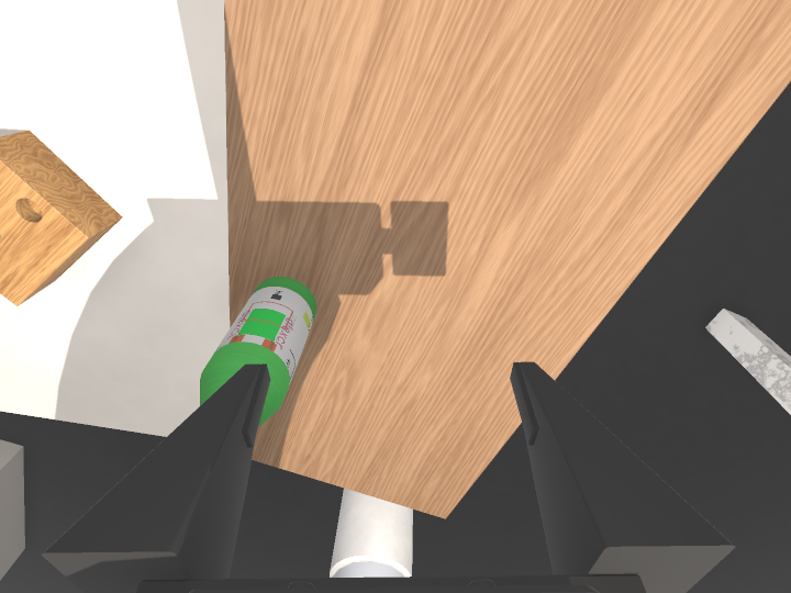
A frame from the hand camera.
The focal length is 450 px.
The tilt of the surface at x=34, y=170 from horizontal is 90 deg.
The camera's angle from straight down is 30 deg.
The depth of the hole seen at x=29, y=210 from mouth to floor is 1.1 cm.
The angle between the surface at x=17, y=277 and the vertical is 90 deg.
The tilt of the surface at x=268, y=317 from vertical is 0 deg.
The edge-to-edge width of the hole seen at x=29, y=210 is 1.5 cm.
